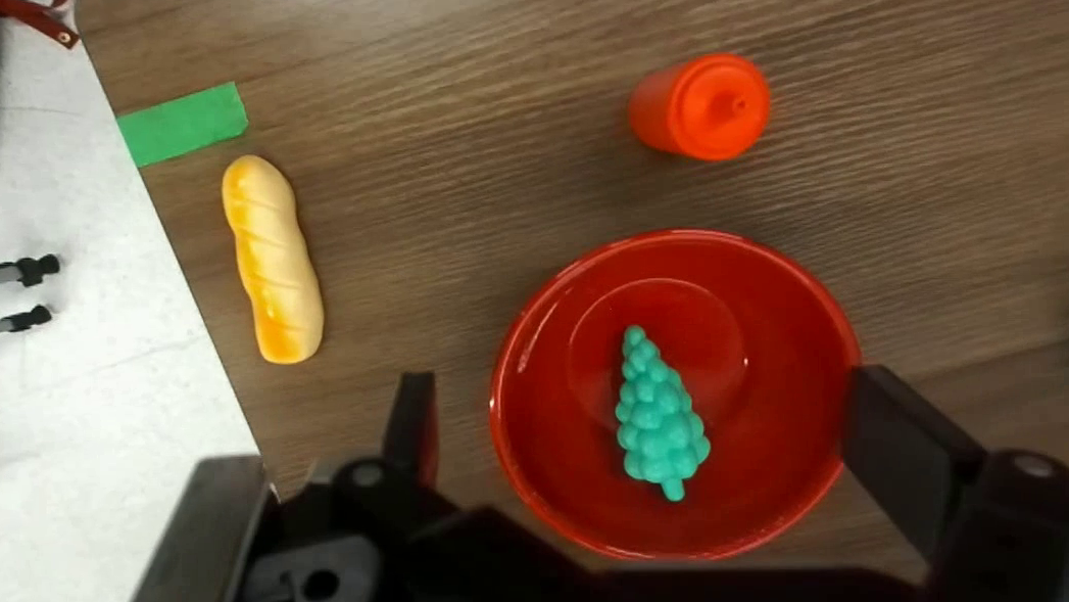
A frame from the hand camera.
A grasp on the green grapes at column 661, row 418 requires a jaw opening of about 1.5 inches.
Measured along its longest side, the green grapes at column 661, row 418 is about 3.7 inches.
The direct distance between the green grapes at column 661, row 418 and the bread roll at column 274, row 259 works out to 7.8 inches.
